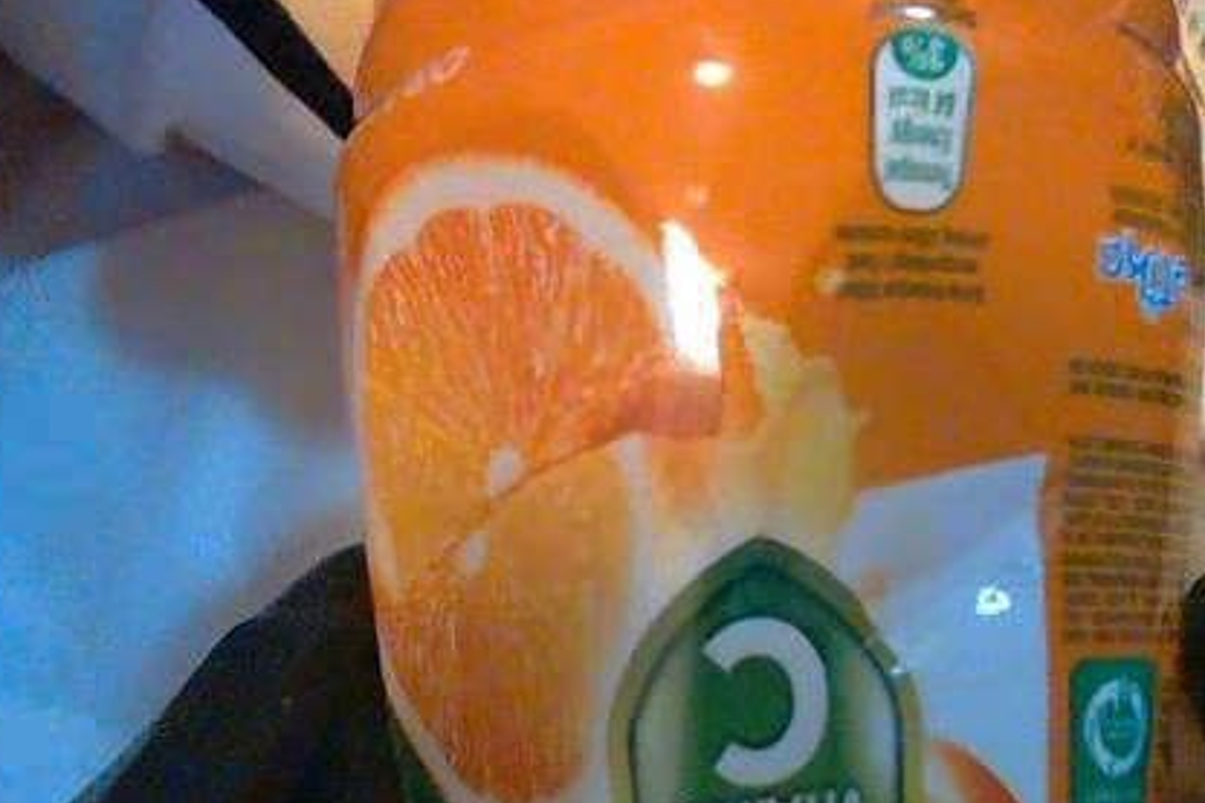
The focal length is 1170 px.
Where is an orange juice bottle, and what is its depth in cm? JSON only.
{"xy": [777, 456], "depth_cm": 6.3}
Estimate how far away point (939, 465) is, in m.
0.065
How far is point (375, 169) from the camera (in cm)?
7.4
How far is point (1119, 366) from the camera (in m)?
0.071
